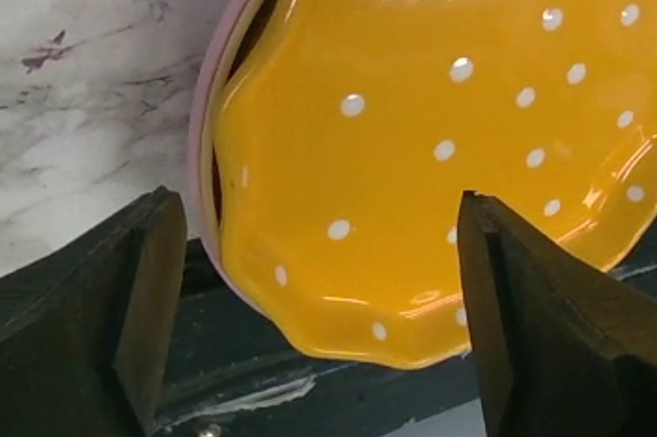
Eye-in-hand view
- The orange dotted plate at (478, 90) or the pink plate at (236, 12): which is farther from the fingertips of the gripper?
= orange dotted plate
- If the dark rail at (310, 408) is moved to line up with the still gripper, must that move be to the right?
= yes
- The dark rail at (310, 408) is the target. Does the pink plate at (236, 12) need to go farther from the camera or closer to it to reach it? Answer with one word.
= farther
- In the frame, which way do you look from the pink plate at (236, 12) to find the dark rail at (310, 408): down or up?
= down
